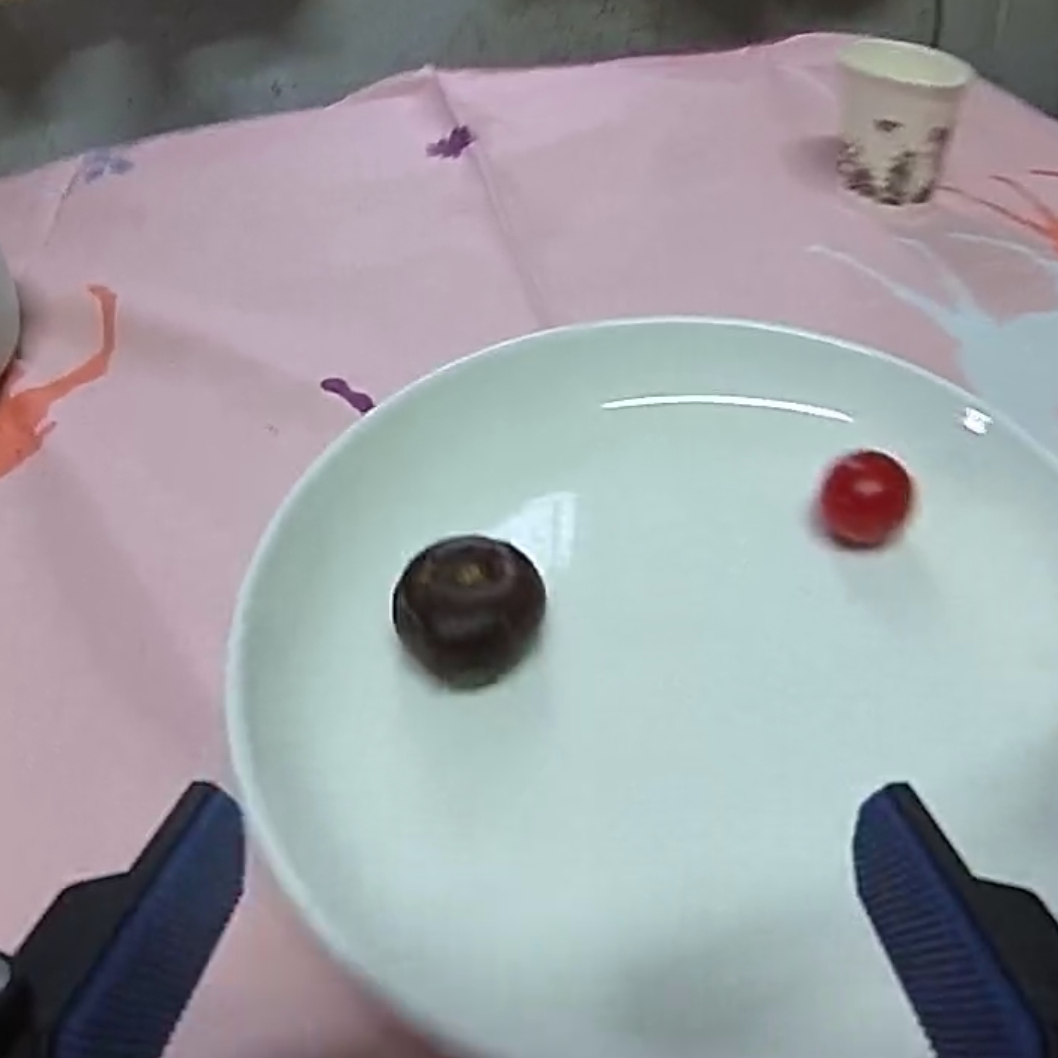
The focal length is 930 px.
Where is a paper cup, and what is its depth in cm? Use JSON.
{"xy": [900, 95], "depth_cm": 38.5}
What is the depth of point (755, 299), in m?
0.382
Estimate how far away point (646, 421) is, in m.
0.308
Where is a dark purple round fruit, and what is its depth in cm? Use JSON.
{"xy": [466, 597], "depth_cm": 24.0}
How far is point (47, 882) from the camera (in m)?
0.207
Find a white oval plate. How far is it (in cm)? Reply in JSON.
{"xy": [591, 867], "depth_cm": 21.1}
